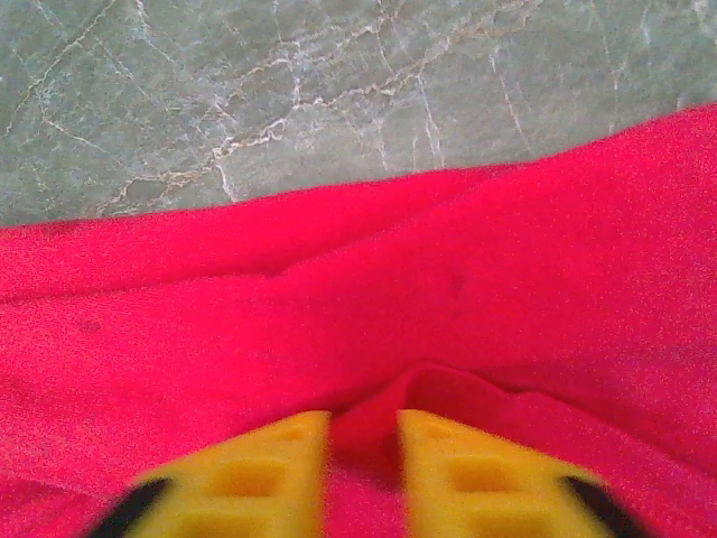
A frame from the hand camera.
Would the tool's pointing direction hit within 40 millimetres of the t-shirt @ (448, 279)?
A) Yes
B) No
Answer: A
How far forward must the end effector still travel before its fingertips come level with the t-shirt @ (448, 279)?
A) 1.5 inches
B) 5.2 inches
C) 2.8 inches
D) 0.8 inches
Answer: A
